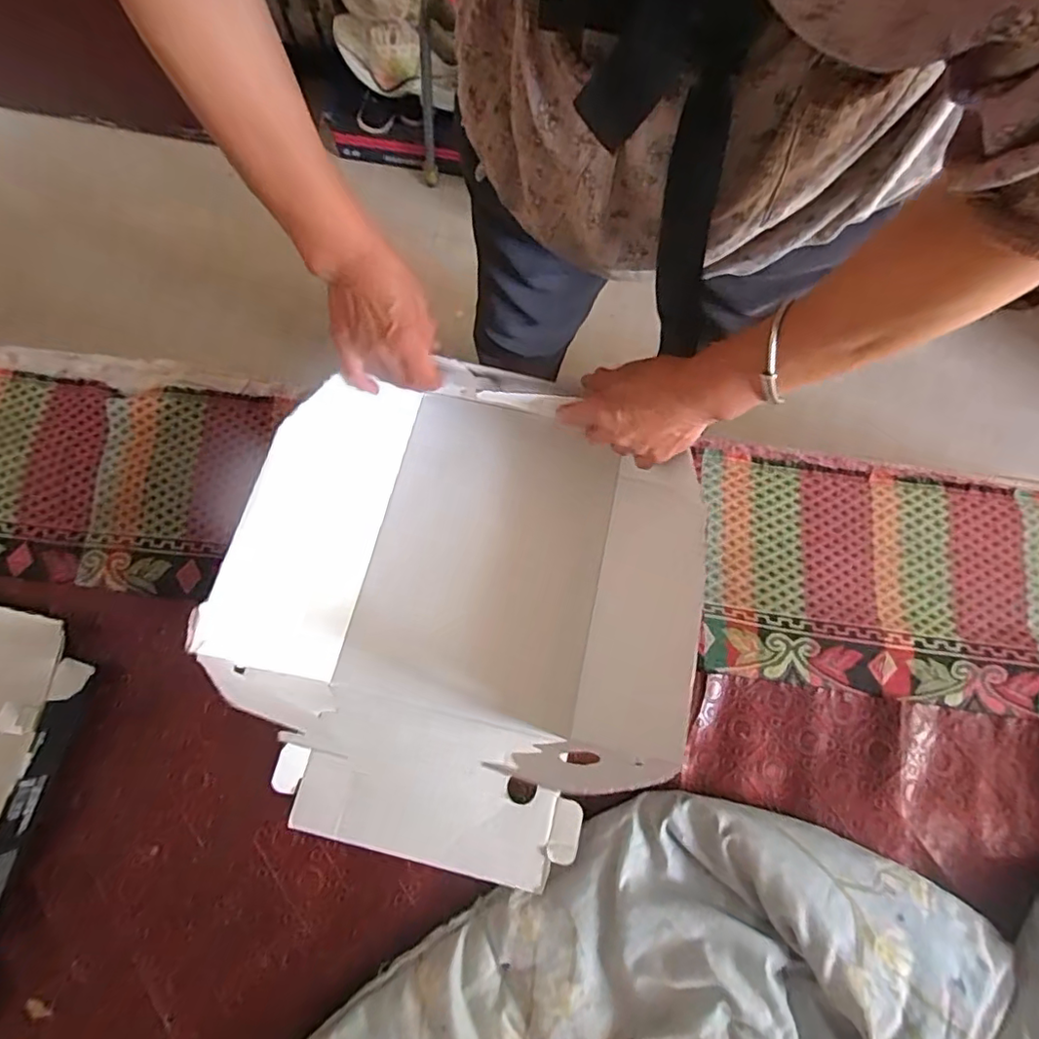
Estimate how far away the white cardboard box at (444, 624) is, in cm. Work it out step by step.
Edge pixels: (444, 357), (444, 871)
True size ~ 44.0 cm
Size in pixels = 871 - 357 = 514 px
Focal length ~ 570 px
Depth = focal length * true size / size in pixels = 570 * 44.0 / 514 = 48.8 cm
